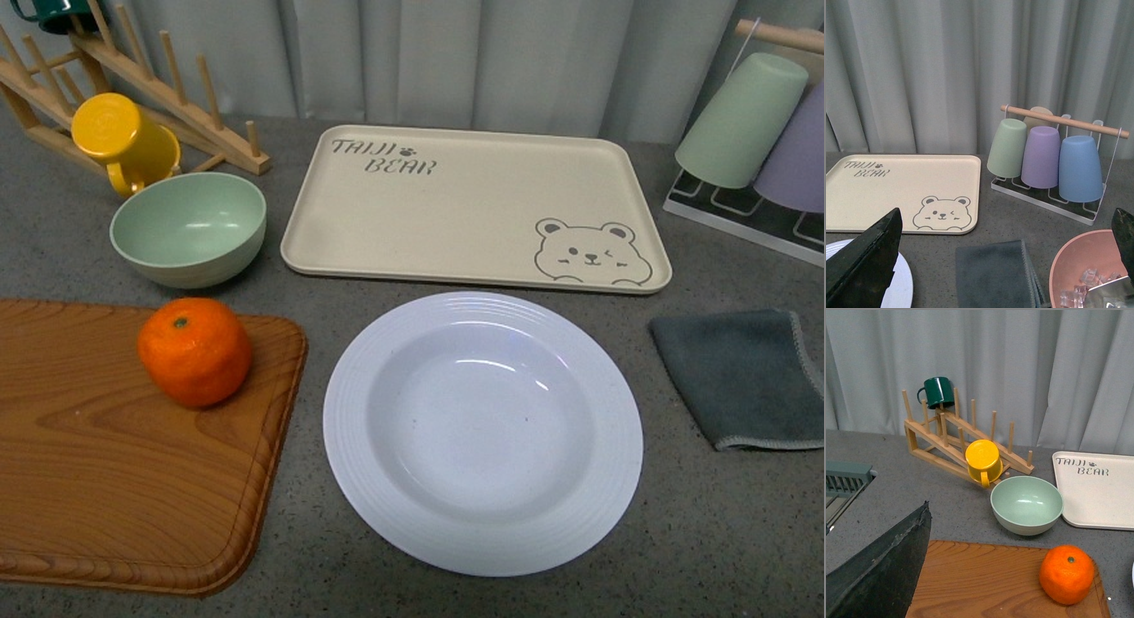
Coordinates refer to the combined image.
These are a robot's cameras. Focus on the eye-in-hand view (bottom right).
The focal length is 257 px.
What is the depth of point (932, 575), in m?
0.383
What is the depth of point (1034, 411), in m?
0.705
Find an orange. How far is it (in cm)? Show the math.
Pixel: (1066, 574)
Endpoints: (1053, 600), (1079, 548)
Apparent span = sqrt((1079 - 1053)^2 + (600 - 548)^2) = 58 px
Actual span: about 7.9 cm
Depth = focal length * actual span / apparent span = 257 * 7.9 / 58 = 35.0 cm
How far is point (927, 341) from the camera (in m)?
0.629
